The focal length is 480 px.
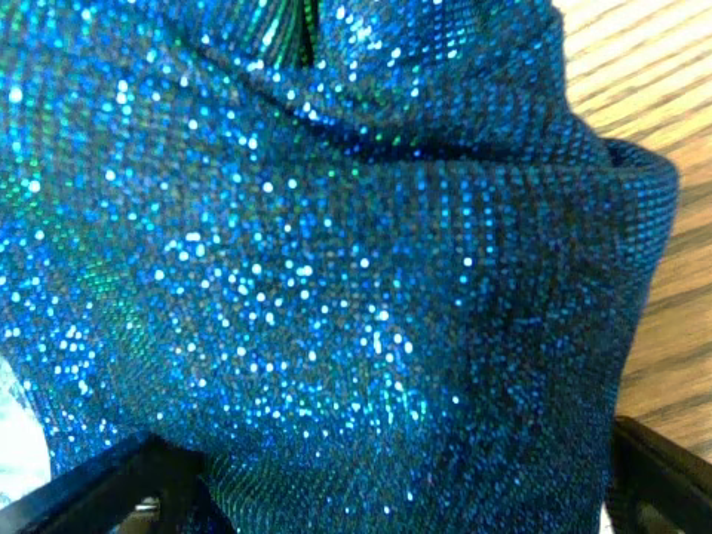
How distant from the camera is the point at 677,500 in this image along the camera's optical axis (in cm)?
6.6

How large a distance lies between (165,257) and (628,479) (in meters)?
0.085

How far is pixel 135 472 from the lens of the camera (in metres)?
0.076

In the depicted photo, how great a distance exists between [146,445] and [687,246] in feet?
0.331

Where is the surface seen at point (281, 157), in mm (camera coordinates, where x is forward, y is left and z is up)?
(71, 11, 16)

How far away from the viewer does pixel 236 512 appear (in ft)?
0.289

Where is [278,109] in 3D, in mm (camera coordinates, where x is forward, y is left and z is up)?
(74, 12, 24)

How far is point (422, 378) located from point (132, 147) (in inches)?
2.10

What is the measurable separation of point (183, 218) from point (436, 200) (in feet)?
0.118

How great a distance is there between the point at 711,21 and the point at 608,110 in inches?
0.87

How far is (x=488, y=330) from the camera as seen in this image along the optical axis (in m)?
0.069

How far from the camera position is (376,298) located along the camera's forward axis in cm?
6.9

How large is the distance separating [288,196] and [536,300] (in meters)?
0.039

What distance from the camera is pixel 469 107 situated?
0.235 ft

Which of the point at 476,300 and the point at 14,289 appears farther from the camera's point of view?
the point at 14,289

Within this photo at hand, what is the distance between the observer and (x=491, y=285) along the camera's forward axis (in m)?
0.067

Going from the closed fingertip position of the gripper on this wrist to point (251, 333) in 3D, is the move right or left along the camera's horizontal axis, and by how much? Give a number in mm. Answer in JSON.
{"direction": "left", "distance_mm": 23}

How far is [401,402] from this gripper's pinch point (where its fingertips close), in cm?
2.8

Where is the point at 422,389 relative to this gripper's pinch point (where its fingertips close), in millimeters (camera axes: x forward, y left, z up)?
(-25, -2, 17)

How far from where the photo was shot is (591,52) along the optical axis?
0.280ft

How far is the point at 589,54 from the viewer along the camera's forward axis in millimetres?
85

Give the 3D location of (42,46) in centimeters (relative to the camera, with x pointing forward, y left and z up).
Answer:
(7.1, 4.4, 3.1)
